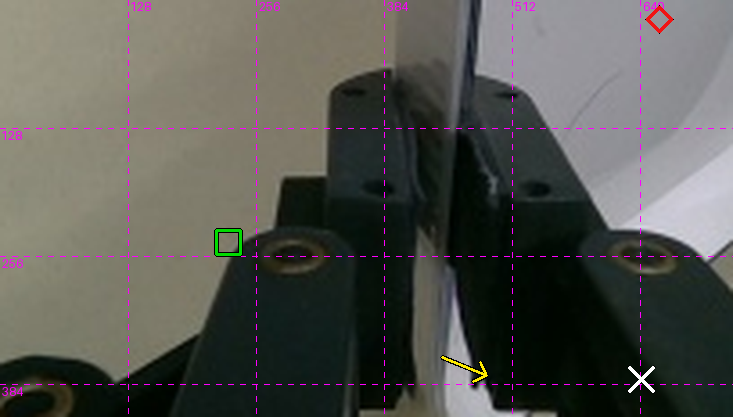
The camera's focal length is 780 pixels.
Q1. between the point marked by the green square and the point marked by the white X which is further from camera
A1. the point marked by the green square

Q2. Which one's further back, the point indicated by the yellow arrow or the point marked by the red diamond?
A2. the point marked by the red diamond

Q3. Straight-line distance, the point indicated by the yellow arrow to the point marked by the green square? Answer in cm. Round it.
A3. around 9 centimetres

